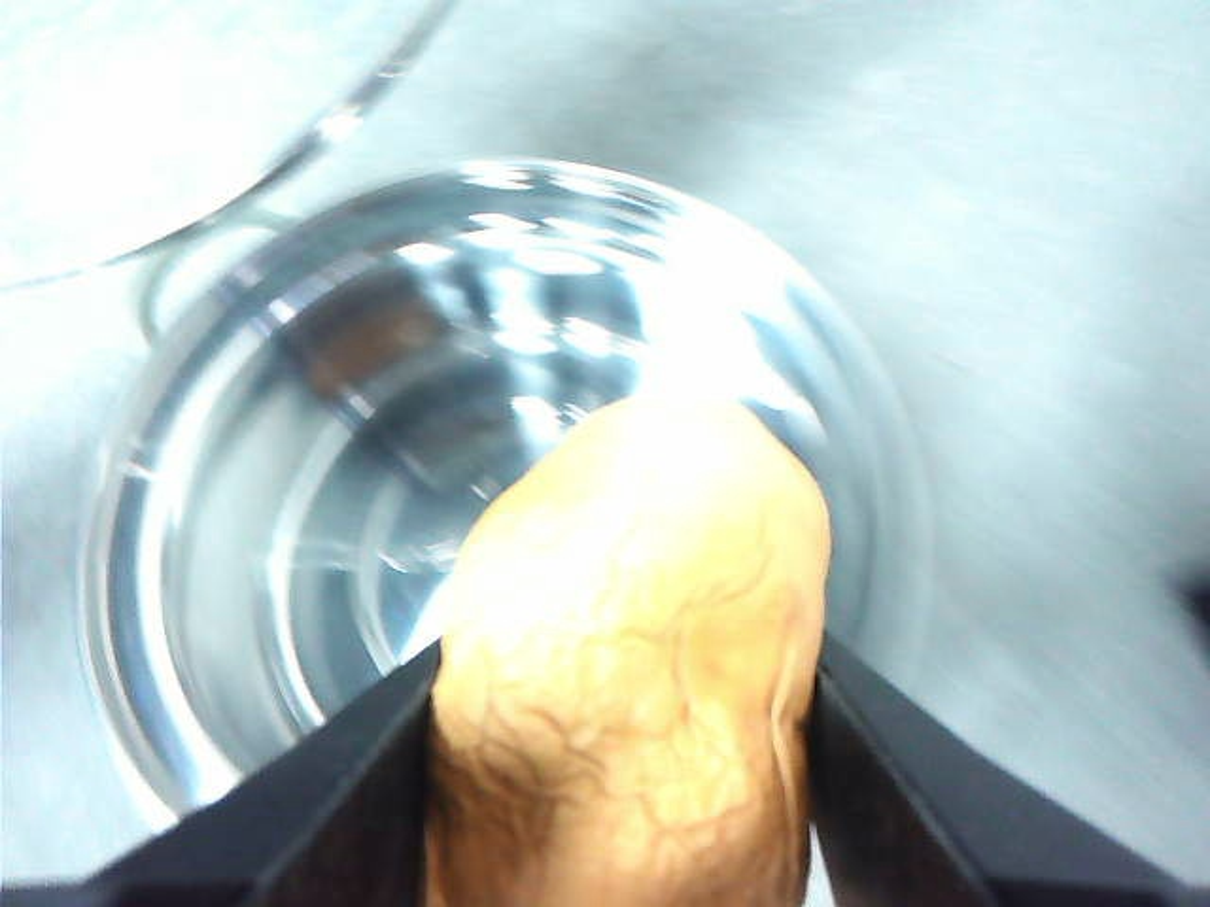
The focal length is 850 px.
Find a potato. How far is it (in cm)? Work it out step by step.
Position in the image: (632, 596)
Opposite edges: (442, 645), (814, 669)
Size in pixels = sqrt((814 - 442)^2 + (669 - 645)^2) = 373 px
Actual size: about 4.3 cm
Depth = focal length * actual size / size in pixels = 850 * 4.3 / 373 = 9.8 cm
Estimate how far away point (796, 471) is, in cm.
11.0
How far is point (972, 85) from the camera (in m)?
0.457
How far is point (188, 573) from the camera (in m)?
0.292
